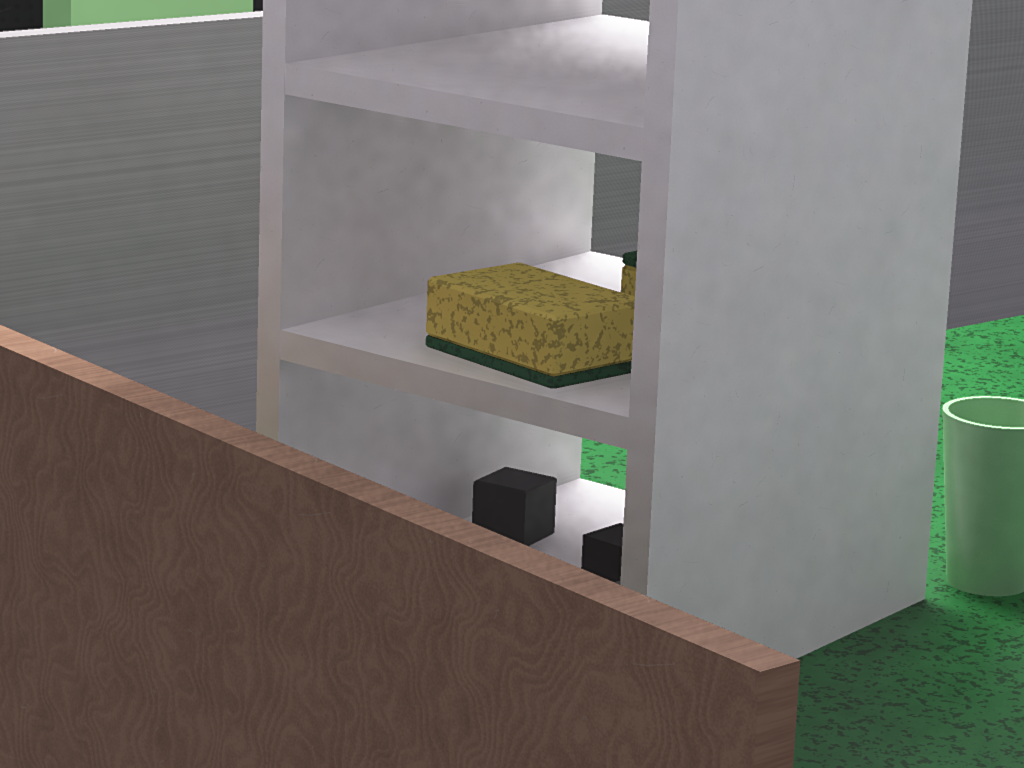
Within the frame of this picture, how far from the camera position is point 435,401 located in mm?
1670

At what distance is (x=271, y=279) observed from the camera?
1.55m

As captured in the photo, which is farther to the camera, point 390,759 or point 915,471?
point 915,471

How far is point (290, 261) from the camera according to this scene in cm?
155.0

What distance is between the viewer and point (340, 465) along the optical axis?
5.299ft

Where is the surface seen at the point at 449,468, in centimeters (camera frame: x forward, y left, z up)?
(169.2, 3.5, -4.8)

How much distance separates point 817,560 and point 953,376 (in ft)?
1.93

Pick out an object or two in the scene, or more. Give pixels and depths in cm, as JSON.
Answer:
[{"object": "block", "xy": [516, 504], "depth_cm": 165.8}]

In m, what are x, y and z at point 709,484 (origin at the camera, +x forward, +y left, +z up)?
(1.459, -0.096, -0.049)

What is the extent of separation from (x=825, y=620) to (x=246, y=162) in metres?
0.65

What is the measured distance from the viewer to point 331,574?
1254mm

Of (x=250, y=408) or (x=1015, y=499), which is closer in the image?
(x=1015, y=499)

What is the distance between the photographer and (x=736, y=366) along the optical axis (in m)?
1.46

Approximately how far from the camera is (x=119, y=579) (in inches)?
54.63

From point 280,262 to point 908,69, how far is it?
33.8 cm

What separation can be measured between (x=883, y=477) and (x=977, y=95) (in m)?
0.99

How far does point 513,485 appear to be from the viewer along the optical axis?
1662 mm
